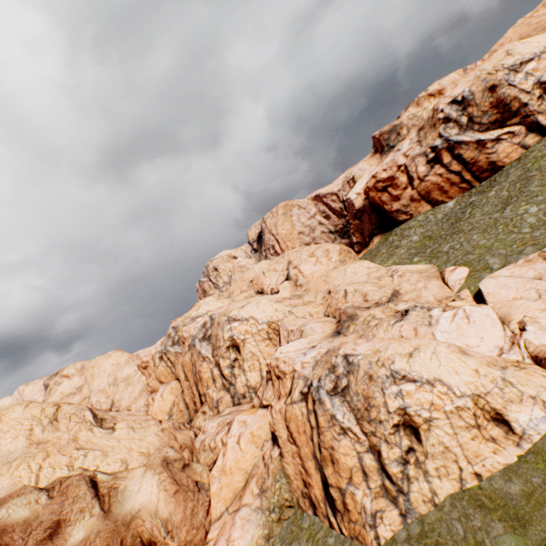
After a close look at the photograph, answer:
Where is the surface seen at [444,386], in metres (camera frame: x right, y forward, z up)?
(9.36, 14.95, -6.23)

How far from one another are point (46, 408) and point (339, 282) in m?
34.2

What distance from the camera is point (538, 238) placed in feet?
78.7

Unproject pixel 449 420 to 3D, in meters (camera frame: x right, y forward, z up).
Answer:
(9.19, 14.23, -7.67)

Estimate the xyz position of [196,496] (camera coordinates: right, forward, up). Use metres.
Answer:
(-5.86, 20.97, -17.20)

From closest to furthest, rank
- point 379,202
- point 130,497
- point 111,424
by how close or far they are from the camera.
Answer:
point 130,497
point 111,424
point 379,202

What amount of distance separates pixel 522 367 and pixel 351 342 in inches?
385

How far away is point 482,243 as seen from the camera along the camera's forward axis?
2911 centimetres

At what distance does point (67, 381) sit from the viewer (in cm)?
7350

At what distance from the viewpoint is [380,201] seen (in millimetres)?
54500

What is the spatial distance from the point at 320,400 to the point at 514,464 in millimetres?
9684

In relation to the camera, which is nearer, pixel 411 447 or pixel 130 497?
pixel 411 447

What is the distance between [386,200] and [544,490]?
49.2 m

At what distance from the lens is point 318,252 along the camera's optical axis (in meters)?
53.0

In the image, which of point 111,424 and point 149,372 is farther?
point 149,372

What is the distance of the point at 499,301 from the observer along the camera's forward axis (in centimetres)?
2039

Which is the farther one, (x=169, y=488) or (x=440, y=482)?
(x=169, y=488)

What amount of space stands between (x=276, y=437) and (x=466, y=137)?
47.7 meters

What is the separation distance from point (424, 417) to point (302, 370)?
8.59 metres

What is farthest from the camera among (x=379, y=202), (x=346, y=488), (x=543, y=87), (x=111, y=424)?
(x=379, y=202)

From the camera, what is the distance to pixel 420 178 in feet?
152

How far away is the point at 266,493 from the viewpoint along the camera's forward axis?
64.1 ft

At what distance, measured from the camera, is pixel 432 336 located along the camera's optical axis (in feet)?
65.1
